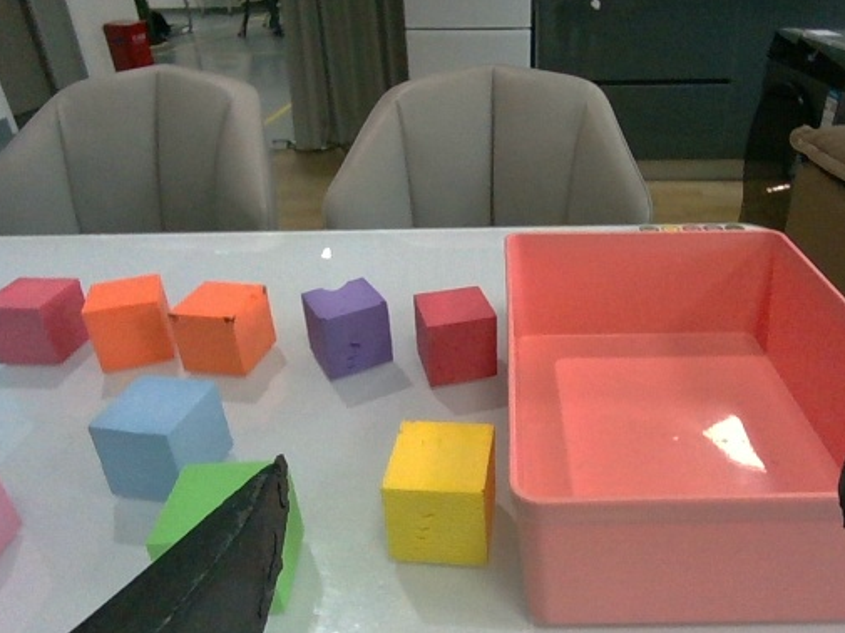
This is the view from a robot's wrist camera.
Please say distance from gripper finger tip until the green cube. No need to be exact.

33 cm

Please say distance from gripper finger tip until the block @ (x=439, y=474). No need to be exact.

30 cm

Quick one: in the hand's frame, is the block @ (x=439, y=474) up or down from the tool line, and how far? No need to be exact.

20 cm down

